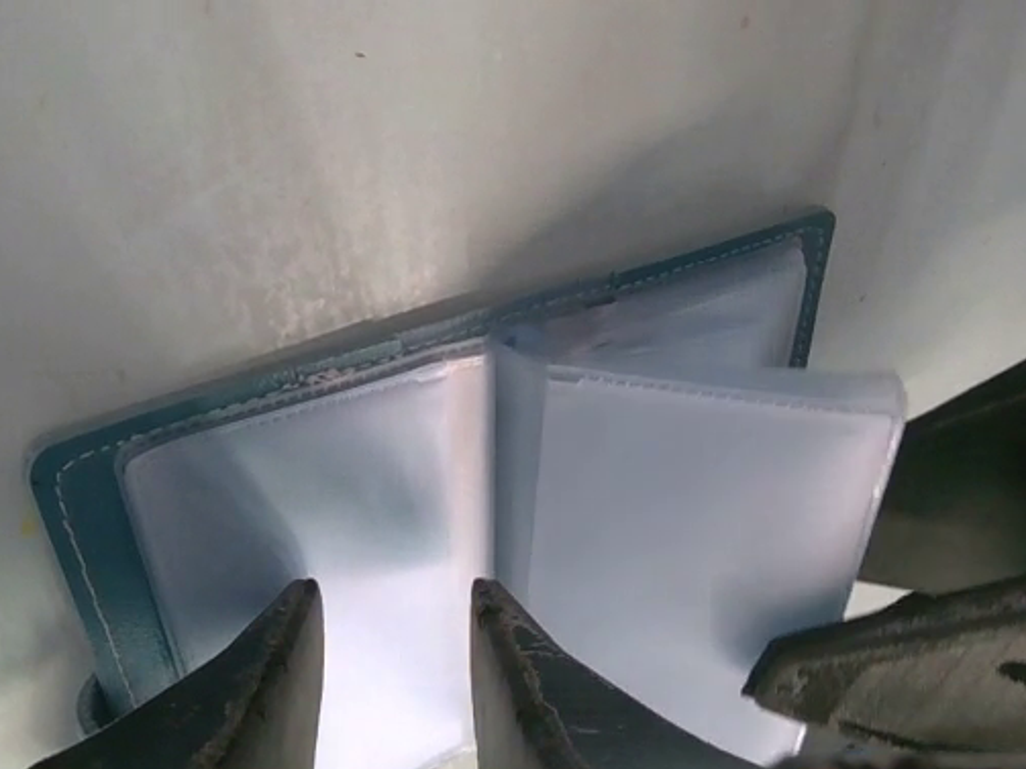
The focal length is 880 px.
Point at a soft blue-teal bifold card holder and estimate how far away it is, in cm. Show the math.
Location: (580, 443)
Endpoints: (95, 670), (889, 462)
Size in pixels = sqrt((889 - 95)**2 + (670 - 462)**2) = 821 px
True size ~ 12.9 cm
Depth = focal length * true size / size in pixels = 880 * 12.9 / 821 = 13.8 cm
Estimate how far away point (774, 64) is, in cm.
15.2
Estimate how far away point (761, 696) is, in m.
0.149
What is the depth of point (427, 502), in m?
0.158
